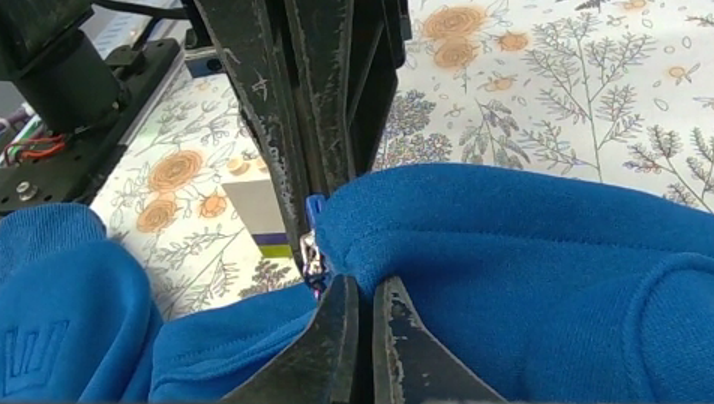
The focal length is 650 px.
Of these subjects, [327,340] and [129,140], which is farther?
[129,140]

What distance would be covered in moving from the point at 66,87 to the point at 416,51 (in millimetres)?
247

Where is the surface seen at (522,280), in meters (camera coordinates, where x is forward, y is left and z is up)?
(0.168, -0.043, -0.020)

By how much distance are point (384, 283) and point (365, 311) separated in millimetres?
15

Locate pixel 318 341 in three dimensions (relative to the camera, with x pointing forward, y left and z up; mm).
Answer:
(99, 6, -21)

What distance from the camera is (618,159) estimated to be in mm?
327

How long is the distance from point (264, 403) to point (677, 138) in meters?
0.310

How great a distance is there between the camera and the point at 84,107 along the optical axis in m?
0.474

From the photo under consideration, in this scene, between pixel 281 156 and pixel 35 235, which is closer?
pixel 281 156

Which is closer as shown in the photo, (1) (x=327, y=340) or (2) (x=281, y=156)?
(1) (x=327, y=340)

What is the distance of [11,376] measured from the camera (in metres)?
0.311

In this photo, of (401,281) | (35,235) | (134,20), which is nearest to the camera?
(401,281)

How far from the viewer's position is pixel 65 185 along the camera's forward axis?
44.7 cm

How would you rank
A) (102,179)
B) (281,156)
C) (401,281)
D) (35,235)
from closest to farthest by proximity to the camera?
(401,281) < (281,156) < (35,235) < (102,179)

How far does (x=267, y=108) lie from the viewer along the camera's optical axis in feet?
0.568

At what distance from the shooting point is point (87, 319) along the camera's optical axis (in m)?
0.319

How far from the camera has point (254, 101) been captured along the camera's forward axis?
0.568 feet

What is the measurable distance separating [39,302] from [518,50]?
0.318 m

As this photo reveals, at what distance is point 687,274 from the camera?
19.0 centimetres

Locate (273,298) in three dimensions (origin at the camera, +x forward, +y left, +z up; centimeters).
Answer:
(27.9, 3.5, -4.1)

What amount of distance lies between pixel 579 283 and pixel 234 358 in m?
0.146

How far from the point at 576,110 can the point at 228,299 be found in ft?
0.715

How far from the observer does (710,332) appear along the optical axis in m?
0.179
